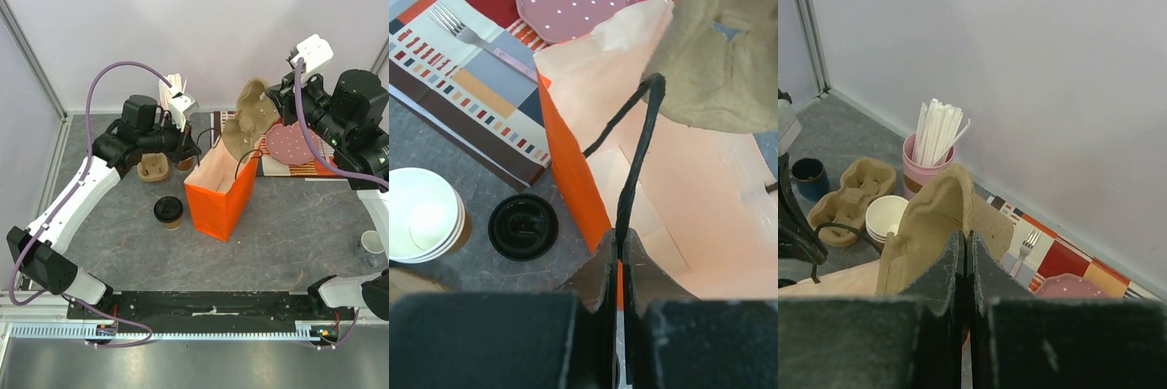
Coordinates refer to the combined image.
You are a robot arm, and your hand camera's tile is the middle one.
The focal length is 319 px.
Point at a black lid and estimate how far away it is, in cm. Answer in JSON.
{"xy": [523, 228], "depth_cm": 40.9}
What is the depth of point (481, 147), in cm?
43.8
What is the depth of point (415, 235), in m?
0.296
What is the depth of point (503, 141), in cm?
44.7
